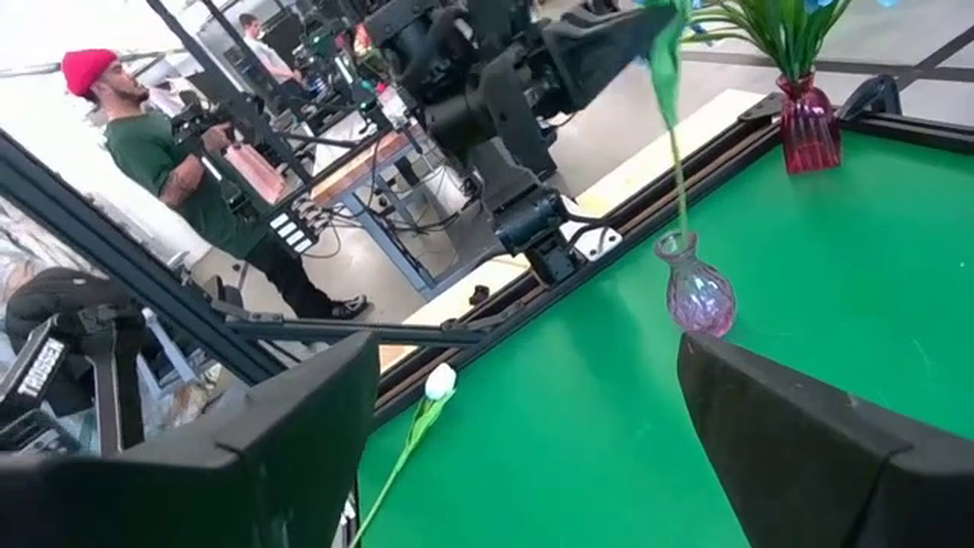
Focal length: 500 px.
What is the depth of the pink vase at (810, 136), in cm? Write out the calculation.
Physical size ≈ 10.0 cm
Edges: (804, 81), (814, 171)
Size in the image = √((814 − 804)² + (171 − 81)²) = 91 px
Depth = focal length × physical size / size in the image = 500 × 10.0 / 91 = 54.9 cm
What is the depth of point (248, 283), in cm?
282.4
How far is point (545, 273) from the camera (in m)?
0.634
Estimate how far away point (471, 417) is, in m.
0.572
